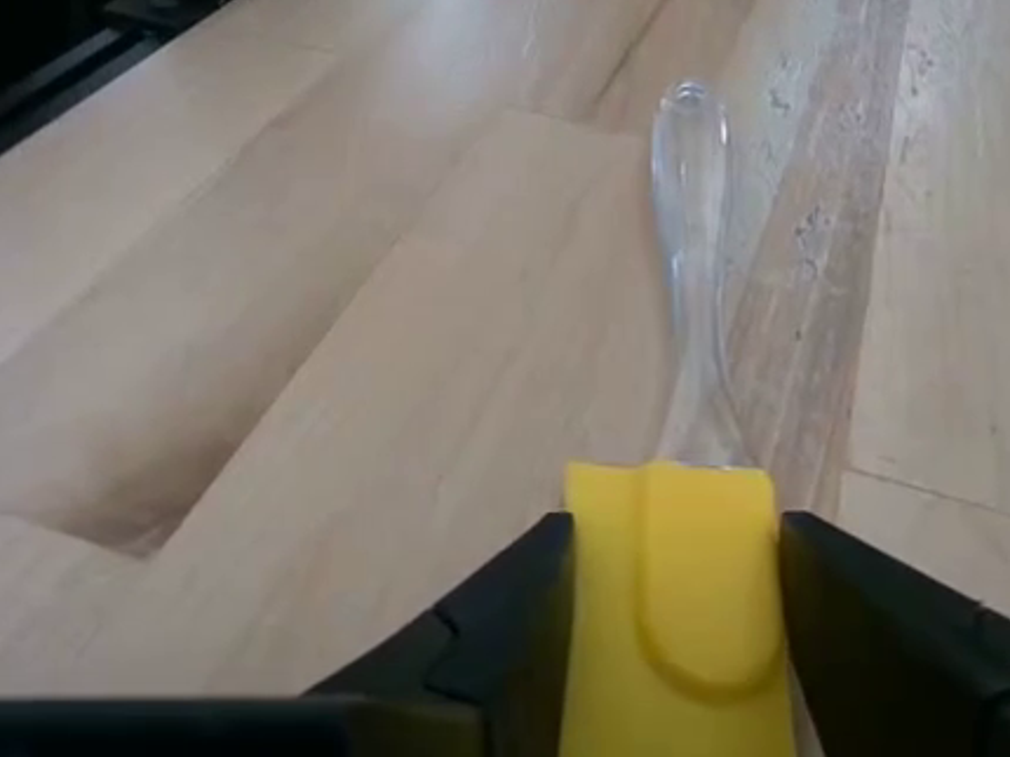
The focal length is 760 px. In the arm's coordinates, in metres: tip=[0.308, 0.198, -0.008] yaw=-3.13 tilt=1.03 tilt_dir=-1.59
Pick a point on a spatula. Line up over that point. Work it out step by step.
Spatula: at (665, 572)
Spot straight below the gripper: (675, 546)
Error right in the image ≈ -0.002 m
Error up in the image ≈ -0.007 m
Image right, in the arm's axes = (cos(yaw), sin(yaw)) = (cos(-3.13), sin(-3.13)) = (-1.000, -0.012)
Image up, in the arm's axes = (-sin(yaw), cos(yaw)) = (0.012, -1.000)
Move = error right × image right + error up × image up = -0.002 × (-1.000, -0.012) + (-0.007) × (0.012, -1.000) = (0.002, 0.007) m
Goal = tip + move = (0.308, 0.198) + (0.002, 0.007) = (0.310, 0.205) m
Distance to move = √(0.002² + 0.007²) = 0.007 m
Lined up to begin with (within 0.02 m)? 0.007 < 0.02, so yes
